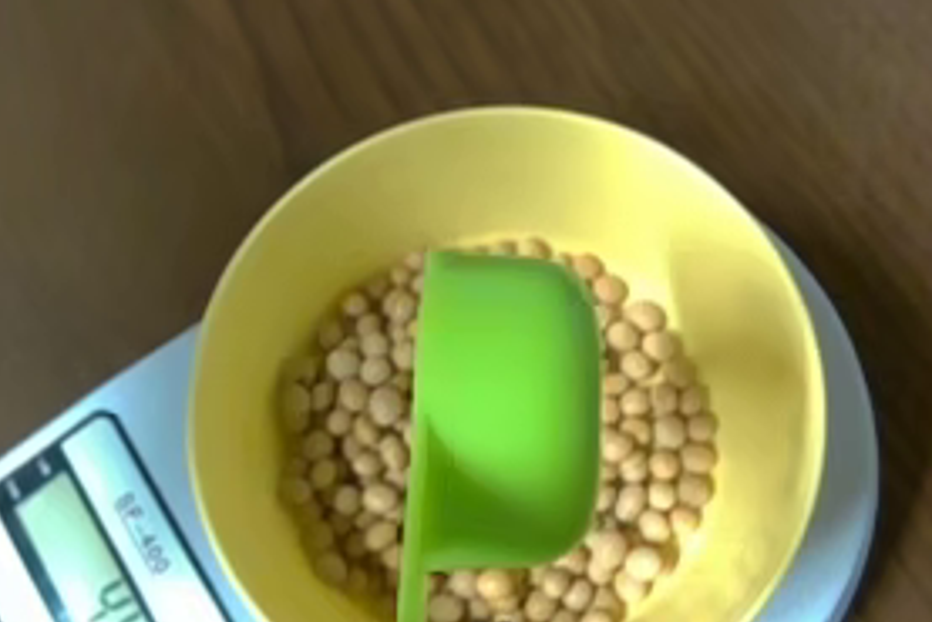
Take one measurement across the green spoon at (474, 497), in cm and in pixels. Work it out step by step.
True size ≈ 2.2 cm
Opposite edges: (407, 493), (592, 505)
Size in the image = sqrt((592 - 407)^2 + (505 - 493)^2) = 185 px
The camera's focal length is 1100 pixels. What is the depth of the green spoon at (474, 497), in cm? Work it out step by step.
Distance from the camera = focal length * true size / size in the image = 1100 * 2.2 / 185 = 13.1 cm
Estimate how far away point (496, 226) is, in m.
0.244
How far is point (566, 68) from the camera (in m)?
0.307
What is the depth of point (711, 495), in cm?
23.0
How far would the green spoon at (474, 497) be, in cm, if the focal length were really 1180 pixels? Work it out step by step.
Distance from the camera = focal length * true size / size in the image = 1180 * 2.2 / 185 = 14.0 cm
